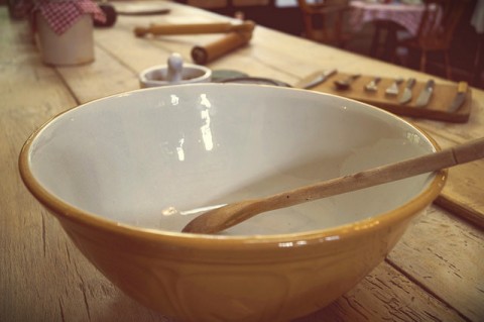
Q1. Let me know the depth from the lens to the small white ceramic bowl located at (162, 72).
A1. About 4.7 feet.

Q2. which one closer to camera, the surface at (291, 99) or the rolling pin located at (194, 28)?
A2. Pretty sure it's the surface at (291, 99).

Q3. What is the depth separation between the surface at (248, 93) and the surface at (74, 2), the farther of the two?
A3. by 2.0 feet

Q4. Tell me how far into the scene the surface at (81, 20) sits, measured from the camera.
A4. That's 5.6 feet.

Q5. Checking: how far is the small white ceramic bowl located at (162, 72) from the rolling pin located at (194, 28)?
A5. 2.1 feet

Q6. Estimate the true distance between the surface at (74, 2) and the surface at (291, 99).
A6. Estimated: 2.8 feet.

